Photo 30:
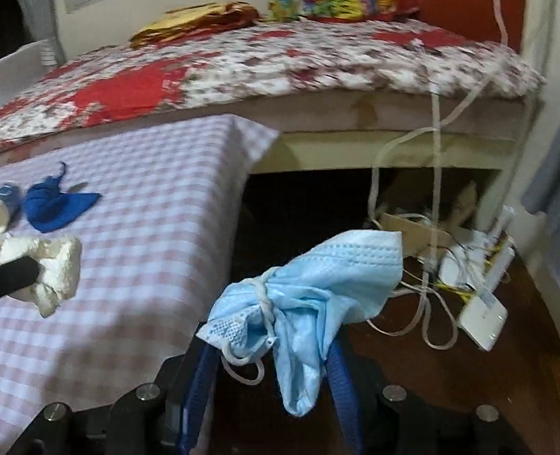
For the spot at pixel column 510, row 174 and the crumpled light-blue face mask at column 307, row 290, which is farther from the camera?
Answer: the spot at pixel column 510, row 174
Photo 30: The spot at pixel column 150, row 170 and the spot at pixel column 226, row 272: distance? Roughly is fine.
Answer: 0.20 meters
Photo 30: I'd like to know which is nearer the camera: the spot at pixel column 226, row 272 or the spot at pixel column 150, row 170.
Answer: the spot at pixel column 226, row 272
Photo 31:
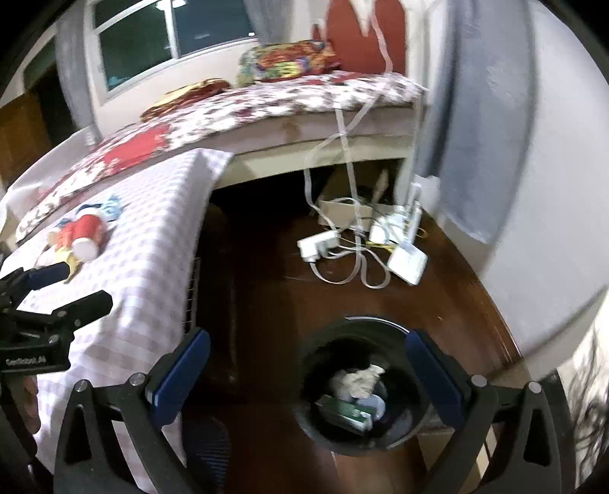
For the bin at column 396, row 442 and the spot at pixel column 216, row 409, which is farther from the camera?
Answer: the spot at pixel column 216, row 409
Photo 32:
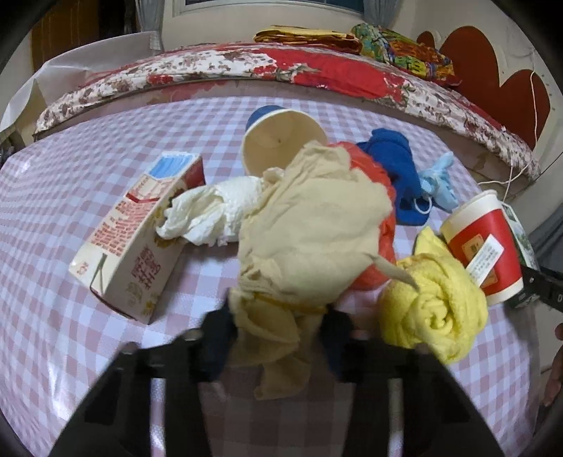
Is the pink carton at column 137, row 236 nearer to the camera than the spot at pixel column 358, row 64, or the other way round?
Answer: the pink carton at column 137, row 236
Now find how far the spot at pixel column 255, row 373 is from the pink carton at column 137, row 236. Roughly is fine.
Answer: 0.09 meters
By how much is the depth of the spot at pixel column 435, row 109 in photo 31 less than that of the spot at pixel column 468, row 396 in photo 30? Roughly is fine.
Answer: 0.14 meters
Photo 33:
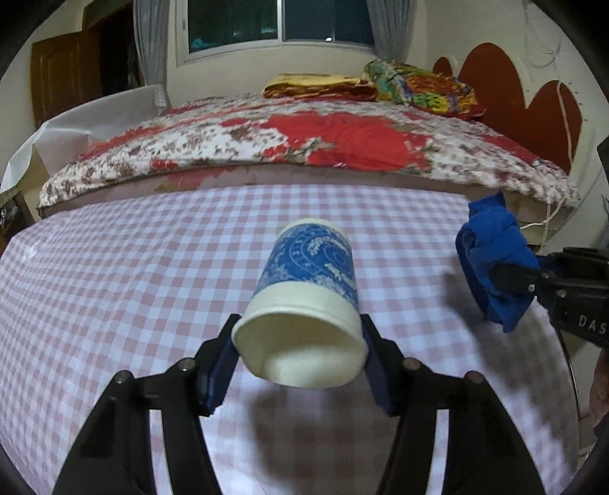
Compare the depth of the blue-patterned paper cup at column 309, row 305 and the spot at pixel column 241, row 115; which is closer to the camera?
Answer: the blue-patterned paper cup at column 309, row 305
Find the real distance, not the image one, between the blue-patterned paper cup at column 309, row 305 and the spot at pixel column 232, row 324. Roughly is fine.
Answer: 0.04 meters
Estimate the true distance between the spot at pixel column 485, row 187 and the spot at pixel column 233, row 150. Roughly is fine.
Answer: 0.54 meters
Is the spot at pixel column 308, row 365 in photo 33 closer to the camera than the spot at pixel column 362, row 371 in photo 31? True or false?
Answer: true
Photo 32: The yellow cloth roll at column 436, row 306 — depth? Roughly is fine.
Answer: 0.08 meters
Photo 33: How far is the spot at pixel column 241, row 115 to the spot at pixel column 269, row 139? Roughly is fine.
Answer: 0.21 meters
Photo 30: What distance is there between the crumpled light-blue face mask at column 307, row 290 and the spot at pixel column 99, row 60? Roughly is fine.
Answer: 1.48 meters
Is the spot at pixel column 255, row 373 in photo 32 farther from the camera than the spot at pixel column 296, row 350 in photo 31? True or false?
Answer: false
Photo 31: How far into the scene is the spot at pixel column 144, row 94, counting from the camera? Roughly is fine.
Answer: 1.31 meters
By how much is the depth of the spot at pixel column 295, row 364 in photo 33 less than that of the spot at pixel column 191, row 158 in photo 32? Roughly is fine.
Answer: 0.03 meters
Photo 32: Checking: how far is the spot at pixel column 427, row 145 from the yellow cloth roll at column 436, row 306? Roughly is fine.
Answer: 0.33 meters
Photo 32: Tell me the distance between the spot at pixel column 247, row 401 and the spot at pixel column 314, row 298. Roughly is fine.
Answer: 0.07 meters
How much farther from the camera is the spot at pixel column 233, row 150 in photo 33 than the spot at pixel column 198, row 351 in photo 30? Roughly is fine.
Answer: 0.28 meters
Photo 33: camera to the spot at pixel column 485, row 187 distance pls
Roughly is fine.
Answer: 0.39 meters
